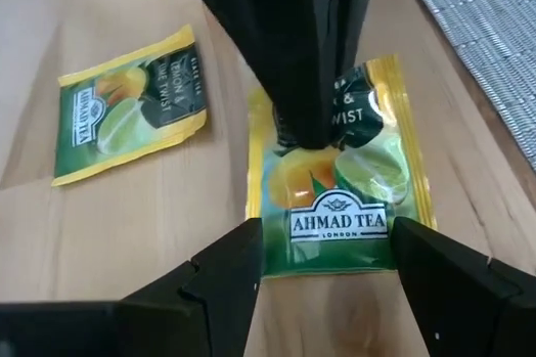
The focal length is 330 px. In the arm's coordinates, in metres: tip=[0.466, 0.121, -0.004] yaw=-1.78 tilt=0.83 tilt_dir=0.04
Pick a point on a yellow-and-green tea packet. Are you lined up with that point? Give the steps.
Yellow-and-green tea packet: pixel (329, 193)
Spot straight below the gripper: (334, 230)
Error right in the image ≈ 0.000 m
Error up in the image ≈ 0.010 m
Image right, in the arm's axes = (cos(yaw), sin(yaw)) = (cos(-1.78), sin(-1.78)) = (-0.208, -0.978)
Image up, in the arm's axes = (-sin(yaw), cos(yaw)) = (0.978, -0.208)
Move = error right × image right + error up × image up = 0.000 × (-0.208, -0.978) + 0.010 × (0.978, -0.208) = (0.010, -0.002) m
Target = tip + move = (0.466, 0.121) + (0.010, -0.002) = (0.476, 0.119) m
Length of the move = √(0.010² + (-0.002)²) = 0.010 m
Lined up (within 0.02 m)? 0.010 < 0.02, so yes
